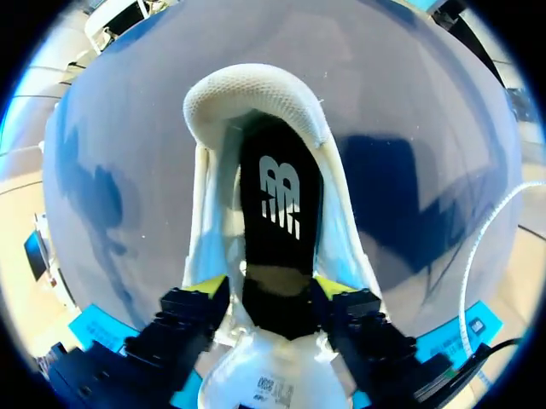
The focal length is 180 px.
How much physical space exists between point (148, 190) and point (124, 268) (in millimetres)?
155

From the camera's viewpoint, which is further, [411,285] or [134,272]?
[134,272]

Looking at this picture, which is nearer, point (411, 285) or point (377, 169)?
point (377, 169)

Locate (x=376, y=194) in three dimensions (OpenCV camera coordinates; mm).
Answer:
(104, -14, 158)

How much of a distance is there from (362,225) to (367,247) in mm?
27

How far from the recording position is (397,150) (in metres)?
0.15

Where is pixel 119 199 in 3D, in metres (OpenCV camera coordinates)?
(-0.213, -0.012, 0.185)

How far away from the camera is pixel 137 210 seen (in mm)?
184

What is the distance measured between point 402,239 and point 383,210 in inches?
1.86

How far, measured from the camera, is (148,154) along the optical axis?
169mm

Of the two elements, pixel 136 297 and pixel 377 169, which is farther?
pixel 136 297

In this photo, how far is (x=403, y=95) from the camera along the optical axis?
131mm

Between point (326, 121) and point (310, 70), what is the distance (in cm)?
5.9

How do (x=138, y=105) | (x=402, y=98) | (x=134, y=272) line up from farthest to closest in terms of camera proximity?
(x=134, y=272), (x=138, y=105), (x=402, y=98)

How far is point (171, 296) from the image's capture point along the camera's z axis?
73mm

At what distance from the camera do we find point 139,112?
0.520ft

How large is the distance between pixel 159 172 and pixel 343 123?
0.20 metres

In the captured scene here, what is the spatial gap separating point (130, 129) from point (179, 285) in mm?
218

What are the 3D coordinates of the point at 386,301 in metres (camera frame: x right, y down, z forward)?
(0.153, 0.124, 0.182)

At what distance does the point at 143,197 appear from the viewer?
180mm

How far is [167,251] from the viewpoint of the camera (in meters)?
0.19

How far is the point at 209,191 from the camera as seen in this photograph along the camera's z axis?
91mm

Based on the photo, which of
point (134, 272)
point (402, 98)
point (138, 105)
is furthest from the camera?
point (134, 272)
